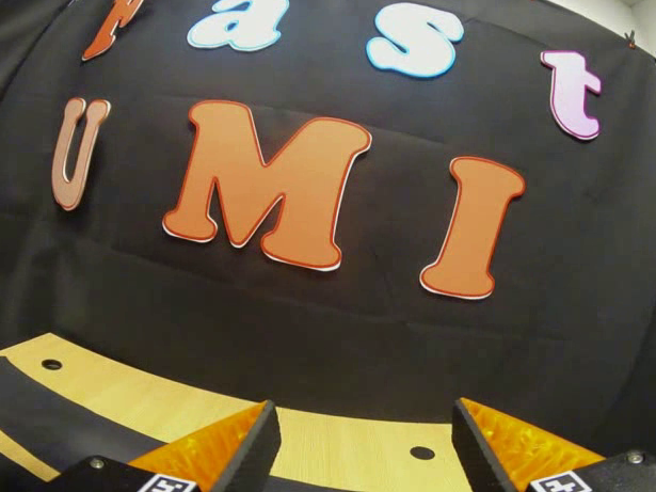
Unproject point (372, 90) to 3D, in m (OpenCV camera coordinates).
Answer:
(0.083, -0.357, 0.620)

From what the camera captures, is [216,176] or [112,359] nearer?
[216,176]

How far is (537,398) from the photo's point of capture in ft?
2.157

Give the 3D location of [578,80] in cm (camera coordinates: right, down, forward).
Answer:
(64.6, -51.2, 61.8)

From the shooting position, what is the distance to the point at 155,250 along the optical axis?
64.3 cm

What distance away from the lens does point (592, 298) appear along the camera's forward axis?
63.4cm

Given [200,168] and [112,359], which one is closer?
[200,168]

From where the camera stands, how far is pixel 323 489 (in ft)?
1.362

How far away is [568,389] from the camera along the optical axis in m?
0.648

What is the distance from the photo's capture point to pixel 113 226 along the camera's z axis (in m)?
0.643

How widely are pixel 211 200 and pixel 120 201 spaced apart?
233mm

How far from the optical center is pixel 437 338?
65.4cm

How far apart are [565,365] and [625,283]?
11.58 inches

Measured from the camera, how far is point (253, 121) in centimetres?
61.6

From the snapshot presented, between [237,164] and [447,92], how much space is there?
1.509 feet

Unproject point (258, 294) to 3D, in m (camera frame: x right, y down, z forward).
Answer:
(-0.135, 0.104, 0.644)

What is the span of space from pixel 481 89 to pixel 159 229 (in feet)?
2.496

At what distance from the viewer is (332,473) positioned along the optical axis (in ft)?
1.534

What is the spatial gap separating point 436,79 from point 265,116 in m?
0.368

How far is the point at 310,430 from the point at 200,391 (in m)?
0.274

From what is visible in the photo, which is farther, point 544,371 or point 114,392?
point 544,371
